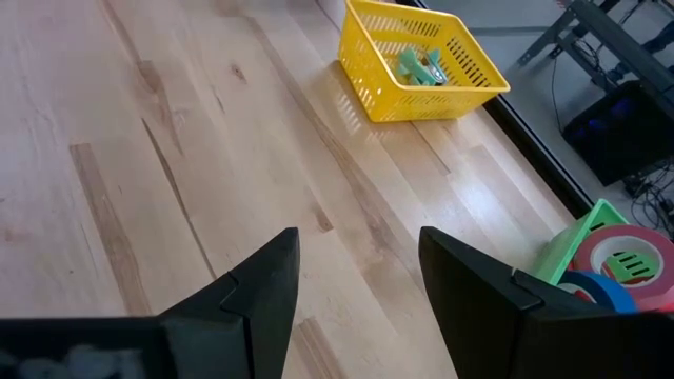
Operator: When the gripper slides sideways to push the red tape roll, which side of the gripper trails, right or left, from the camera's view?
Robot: Left.
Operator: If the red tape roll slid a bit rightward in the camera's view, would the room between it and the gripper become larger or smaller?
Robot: Larger.
